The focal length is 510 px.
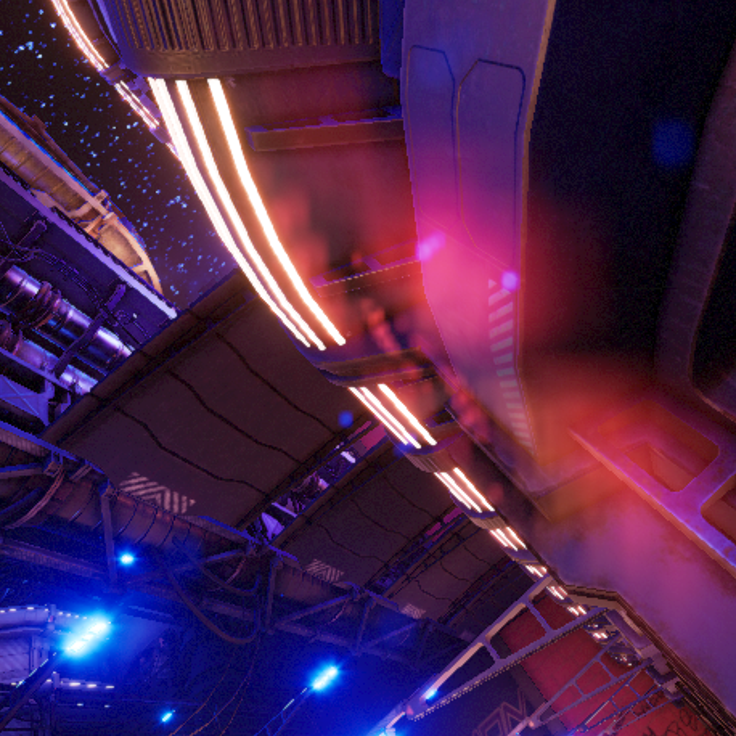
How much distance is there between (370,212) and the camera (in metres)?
2.93

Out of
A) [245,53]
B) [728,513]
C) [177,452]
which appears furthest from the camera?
[177,452]

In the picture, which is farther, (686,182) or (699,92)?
(686,182)

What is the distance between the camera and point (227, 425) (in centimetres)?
861

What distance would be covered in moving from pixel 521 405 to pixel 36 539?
17816 millimetres

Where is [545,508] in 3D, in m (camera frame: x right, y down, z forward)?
(0.85, 0.67, 2.39)

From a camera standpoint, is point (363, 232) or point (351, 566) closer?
point (363, 232)

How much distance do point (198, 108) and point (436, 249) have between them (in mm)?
1395

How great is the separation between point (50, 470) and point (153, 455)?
191 cm

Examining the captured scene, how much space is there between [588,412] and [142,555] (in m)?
11.5

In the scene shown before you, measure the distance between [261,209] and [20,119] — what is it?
56.5ft

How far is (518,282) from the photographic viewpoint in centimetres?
161

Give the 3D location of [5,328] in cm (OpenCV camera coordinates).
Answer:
(-715, -80, 1099)

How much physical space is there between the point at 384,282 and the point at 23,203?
10.5 metres

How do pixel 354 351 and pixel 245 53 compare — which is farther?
pixel 354 351

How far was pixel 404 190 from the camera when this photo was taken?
286 cm

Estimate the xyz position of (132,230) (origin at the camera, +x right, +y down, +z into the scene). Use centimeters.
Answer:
(-757, -449, 1750)

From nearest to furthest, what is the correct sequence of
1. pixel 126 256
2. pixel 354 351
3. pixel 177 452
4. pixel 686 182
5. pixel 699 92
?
1. pixel 699 92
2. pixel 686 182
3. pixel 354 351
4. pixel 177 452
5. pixel 126 256

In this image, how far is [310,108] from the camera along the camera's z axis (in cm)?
253

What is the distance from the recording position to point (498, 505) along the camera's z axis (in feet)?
8.95

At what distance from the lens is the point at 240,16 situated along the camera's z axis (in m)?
2.19

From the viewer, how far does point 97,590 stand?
72.0 feet

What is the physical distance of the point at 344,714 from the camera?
70.4 ft
